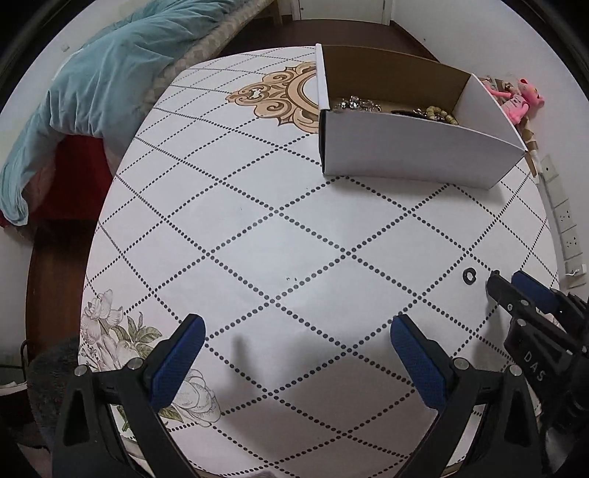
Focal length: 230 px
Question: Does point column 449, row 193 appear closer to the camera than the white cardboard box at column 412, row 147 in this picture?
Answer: Nope

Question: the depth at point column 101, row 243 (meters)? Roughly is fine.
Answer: 0.19 meters

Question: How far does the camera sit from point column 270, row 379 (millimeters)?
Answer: 139 millimeters

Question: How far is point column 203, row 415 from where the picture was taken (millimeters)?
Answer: 132 millimeters

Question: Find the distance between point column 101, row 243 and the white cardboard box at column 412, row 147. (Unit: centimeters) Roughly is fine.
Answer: 32 centimeters

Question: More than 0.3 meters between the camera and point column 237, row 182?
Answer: Nope

